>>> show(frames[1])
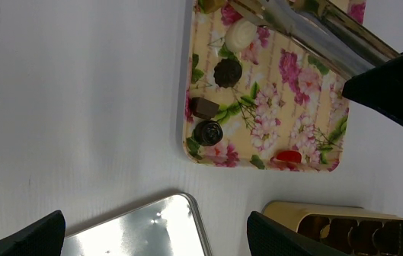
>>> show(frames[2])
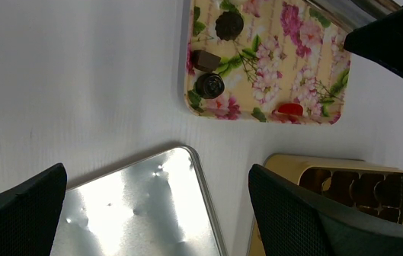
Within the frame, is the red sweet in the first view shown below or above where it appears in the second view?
below
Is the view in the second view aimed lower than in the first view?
yes
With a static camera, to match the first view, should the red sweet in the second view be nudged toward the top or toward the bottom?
toward the bottom
